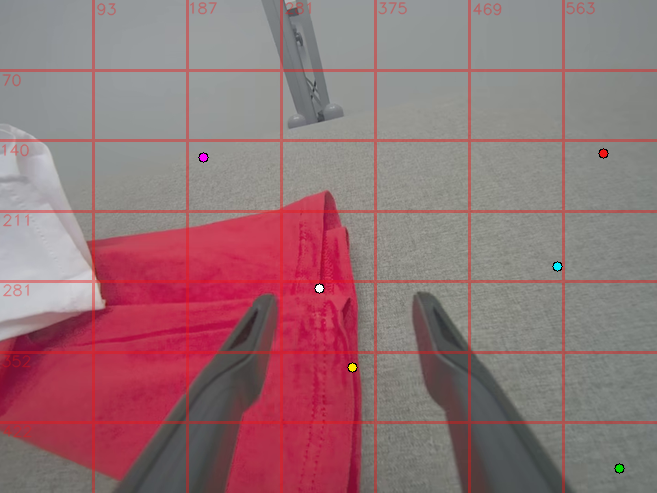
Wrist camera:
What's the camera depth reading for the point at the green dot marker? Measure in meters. 0.108 m
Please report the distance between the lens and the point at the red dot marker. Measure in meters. 0.215 m
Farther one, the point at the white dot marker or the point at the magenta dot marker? the point at the magenta dot marker
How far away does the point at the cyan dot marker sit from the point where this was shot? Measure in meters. 0.164 m
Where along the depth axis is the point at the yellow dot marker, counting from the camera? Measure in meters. 0.140 m
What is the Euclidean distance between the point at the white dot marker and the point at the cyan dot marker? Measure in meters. 0.120 m
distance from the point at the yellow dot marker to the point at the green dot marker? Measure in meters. 0.099 m
